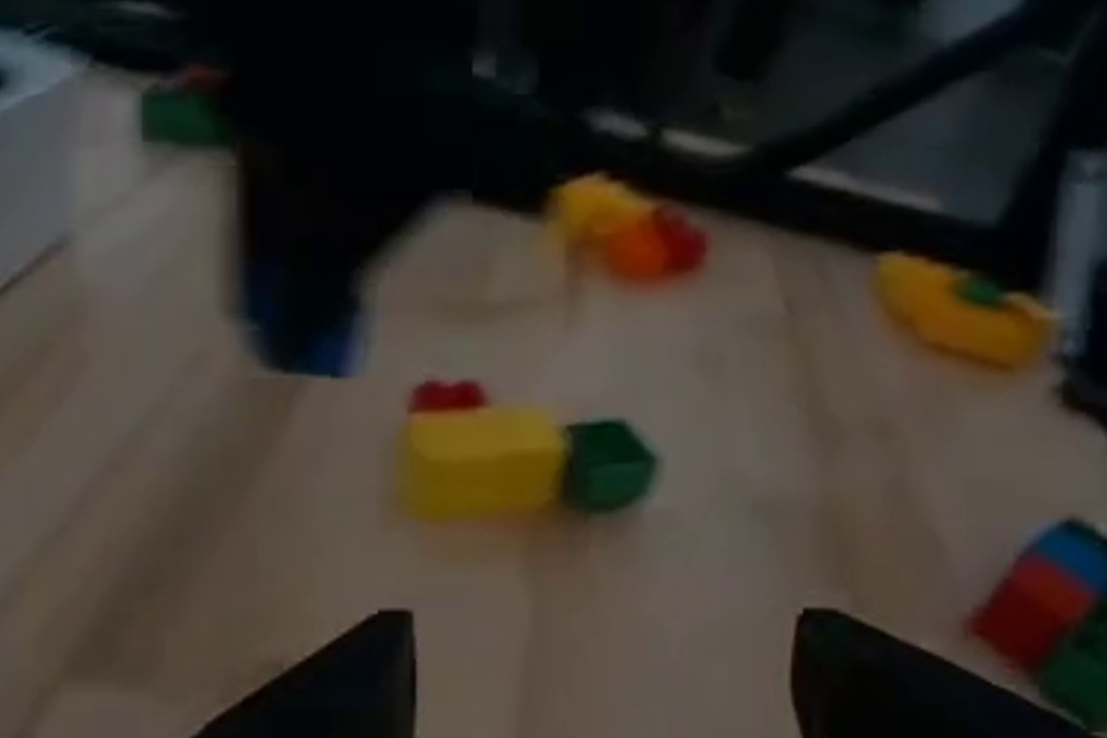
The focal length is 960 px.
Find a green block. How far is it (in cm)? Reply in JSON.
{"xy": [609, 459], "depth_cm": 39.2}
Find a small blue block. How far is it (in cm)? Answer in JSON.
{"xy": [1067, 547], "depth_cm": 40.2}
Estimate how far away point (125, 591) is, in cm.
31.3
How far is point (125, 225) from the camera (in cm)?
50.9
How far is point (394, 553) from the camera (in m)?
0.357
